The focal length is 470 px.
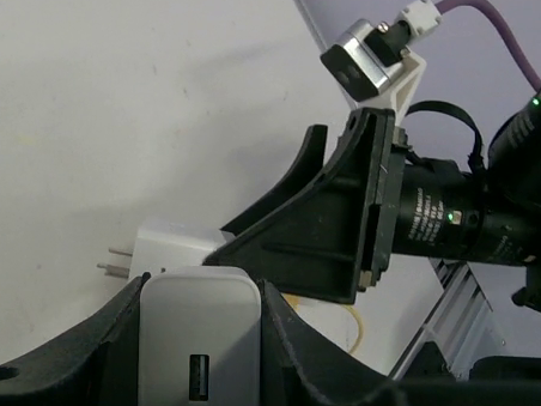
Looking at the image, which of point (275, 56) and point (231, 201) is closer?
point (231, 201)

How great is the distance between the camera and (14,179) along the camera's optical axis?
1.026 feet

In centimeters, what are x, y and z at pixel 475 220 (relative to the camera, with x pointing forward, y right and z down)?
(28.2, 11.8, 1.1)

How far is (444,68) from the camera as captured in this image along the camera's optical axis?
65.5 centimetres

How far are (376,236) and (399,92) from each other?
8.9cm

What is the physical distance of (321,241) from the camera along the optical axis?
25.3cm

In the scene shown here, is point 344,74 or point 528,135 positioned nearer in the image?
point 528,135

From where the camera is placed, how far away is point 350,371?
3.08 inches

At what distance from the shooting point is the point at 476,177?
289mm

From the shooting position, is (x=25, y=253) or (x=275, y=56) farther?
(x=275, y=56)

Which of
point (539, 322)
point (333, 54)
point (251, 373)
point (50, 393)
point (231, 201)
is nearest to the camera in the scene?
point (50, 393)

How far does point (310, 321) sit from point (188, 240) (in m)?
0.26

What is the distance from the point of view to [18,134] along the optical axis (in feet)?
1.07

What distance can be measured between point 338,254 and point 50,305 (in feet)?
0.64

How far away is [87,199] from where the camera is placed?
346 millimetres

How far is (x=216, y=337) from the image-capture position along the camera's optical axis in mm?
116

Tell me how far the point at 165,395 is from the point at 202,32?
45.1 centimetres

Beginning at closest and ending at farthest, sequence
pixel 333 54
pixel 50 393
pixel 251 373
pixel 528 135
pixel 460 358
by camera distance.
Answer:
1. pixel 50 393
2. pixel 251 373
3. pixel 528 135
4. pixel 333 54
5. pixel 460 358

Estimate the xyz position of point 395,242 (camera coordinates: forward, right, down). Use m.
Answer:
(0.281, 0.072, 0.023)

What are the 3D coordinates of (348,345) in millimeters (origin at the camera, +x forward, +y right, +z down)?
(500, 83, 152)

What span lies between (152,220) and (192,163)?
179mm

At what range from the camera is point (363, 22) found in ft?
0.94

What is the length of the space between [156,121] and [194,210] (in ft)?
0.28
